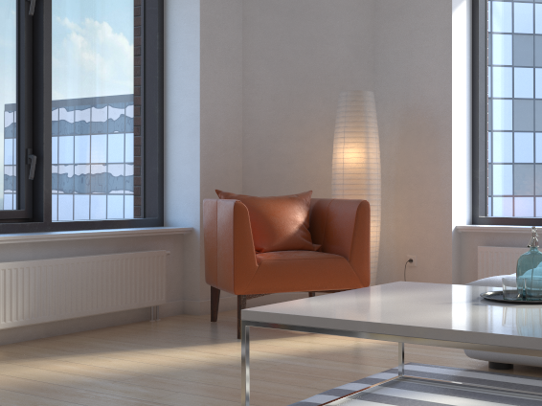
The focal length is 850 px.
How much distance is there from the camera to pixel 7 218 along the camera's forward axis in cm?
520

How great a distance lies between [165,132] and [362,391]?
313 centimetres

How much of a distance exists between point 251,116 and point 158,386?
2.90m

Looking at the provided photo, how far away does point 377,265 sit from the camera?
635 centimetres

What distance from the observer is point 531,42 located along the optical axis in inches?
239

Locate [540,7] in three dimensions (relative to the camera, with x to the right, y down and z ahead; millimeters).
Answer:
(1960, -1428, 6018)

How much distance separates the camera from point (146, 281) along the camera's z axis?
18.3 feet

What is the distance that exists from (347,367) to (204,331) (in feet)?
4.46

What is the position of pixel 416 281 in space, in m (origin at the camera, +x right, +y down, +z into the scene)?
(1.06, 0.57, 6.15)

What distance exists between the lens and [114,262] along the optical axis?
211 inches

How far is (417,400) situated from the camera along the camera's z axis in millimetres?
3329

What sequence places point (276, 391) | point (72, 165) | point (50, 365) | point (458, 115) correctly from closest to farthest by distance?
point (276, 391)
point (50, 365)
point (72, 165)
point (458, 115)

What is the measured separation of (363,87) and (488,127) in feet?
3.26

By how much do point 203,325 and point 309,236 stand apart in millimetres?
872

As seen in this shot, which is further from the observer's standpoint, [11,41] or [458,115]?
[458,115]

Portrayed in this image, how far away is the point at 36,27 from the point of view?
5329mm

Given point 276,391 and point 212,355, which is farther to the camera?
point 212,355

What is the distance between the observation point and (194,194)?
5915 mm

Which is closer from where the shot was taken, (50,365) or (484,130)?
(50,365)

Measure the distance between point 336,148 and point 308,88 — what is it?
0.64m

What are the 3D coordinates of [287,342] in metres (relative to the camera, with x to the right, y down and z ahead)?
(0.10, 0.78, 4.78)

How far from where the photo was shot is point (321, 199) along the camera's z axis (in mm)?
5678

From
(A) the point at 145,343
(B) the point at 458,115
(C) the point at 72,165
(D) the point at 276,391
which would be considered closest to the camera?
(D) the point at 276,391
